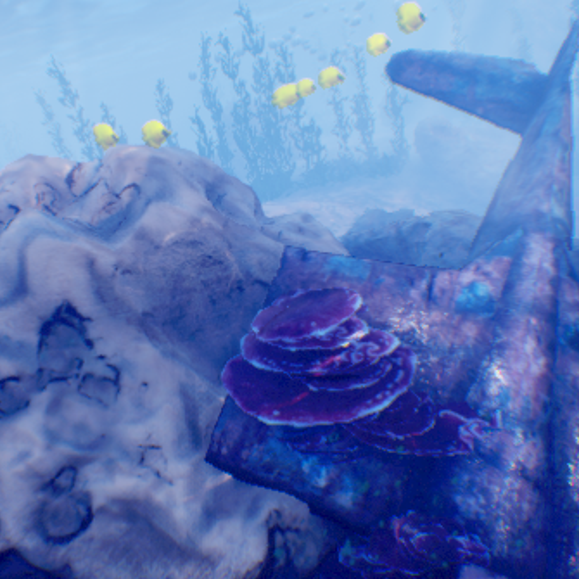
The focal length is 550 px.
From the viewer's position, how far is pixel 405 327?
6.00 m

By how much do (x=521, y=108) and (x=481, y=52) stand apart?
122 ft

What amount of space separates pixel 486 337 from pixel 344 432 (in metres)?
1.75

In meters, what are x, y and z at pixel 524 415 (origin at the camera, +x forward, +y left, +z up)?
(5.50, -2.06, -1.12)

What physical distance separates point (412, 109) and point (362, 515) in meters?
37.9

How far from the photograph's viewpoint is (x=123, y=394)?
550cm

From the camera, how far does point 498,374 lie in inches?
224

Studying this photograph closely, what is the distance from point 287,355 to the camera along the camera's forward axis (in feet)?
17.1

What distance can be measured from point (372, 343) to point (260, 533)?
1.95 meters

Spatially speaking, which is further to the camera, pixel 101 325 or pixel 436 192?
pixel 436 192

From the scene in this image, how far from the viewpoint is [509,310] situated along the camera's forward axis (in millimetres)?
6065

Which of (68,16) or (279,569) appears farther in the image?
(68,16)

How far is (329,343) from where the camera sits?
5066 millimetres

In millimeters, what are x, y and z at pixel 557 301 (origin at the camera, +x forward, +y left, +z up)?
(6258, -2694, -98)

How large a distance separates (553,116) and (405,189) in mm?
14151

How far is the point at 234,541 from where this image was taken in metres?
4.95

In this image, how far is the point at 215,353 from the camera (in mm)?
7031

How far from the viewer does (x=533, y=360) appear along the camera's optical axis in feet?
19.0

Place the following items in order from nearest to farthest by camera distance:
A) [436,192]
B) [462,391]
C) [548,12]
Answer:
[462,391], [436,192], [548,12]

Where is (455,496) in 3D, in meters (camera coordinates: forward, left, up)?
(5.14, -1.36, -1.75)

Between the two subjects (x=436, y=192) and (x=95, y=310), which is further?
(x=436, y=192)

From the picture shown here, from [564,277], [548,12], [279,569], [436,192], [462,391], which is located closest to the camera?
[279,569]

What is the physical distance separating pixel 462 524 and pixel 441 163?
19585 millimetres
